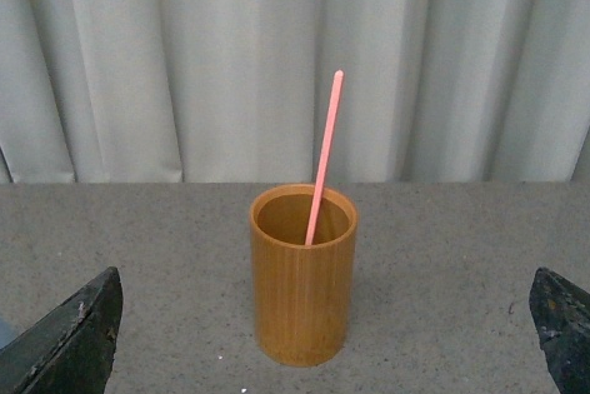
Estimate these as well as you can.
The pink chopstick lies to the gripper's right.
Measured along the approach axis, the fingertips are short of the pink chopstick by 30 centimetres.
